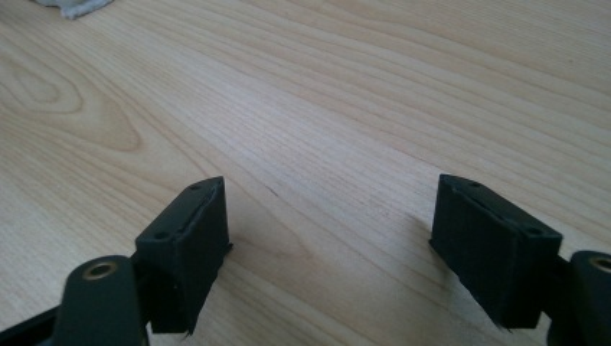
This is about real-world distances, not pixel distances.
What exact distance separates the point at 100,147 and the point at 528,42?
0.698 ft

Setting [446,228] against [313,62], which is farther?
[313,62]

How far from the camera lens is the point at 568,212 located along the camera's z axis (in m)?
0.118

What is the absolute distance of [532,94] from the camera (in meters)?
0.146

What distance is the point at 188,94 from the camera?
0.143 metres

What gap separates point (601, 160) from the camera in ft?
0.422

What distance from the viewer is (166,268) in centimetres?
6.3

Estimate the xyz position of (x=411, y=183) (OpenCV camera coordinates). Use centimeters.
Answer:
(4.2, 0.4, 12.3)

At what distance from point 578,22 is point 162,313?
238 millimetres

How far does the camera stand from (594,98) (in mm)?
145

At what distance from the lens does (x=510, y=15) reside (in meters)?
0.173

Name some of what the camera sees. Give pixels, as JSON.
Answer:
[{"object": "cloth", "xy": [77, 5]}]

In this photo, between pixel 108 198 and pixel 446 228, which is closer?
pixel 446 228

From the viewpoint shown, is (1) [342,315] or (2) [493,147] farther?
(2) [493,147]

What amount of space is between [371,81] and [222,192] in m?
0.096

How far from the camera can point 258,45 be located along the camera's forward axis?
15.7cm

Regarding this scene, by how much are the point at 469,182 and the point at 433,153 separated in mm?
47

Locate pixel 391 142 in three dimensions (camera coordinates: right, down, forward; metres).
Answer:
(0.036, -0.013, 0.133)
